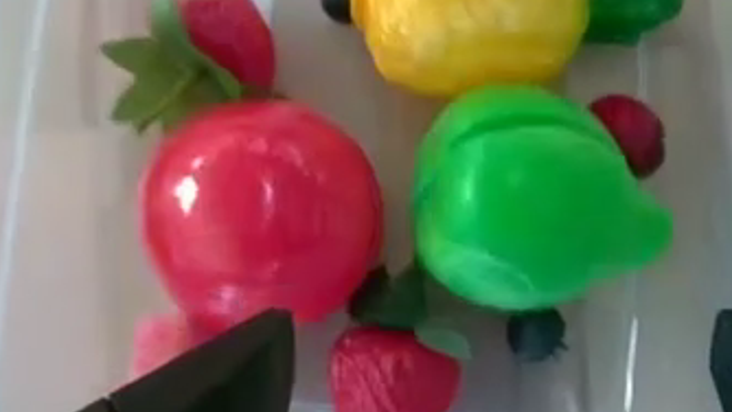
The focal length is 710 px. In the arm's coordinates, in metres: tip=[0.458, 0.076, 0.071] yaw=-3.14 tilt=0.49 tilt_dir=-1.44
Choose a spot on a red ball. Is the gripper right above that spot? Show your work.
Red ball: pixel (257, 207)
Where the gripper would land: (515, 336)
Offset right in the picture ≈ -0.054 m
Offset up in the picture ≈ 0.028 m
Picture right, in the arm's axes = (cos(yaw), sin(yaw)) = (cos(-3.14), sin(-3.14)) = (-1.000, -0.002)
Picture up, in the arm's axes = (-sin(yaw), cos(yaw)) = (0.002, -1.000)
Move = offset right × picture right + offset up × picture up = -0.054 × (-1.000, -0.002) + 0.028 × (0.002, -1.000) = (0.054, -0.028) m
Goal = tip + move = (0.458, 0.076) + (0.054, -0.028) = (0.512, 0.048) m
Length of the move = √(0.054² + (-0.028)²) = 0.061 m
Lined up (within 0.02 m)? 0.061 ≥ 0.02, so no
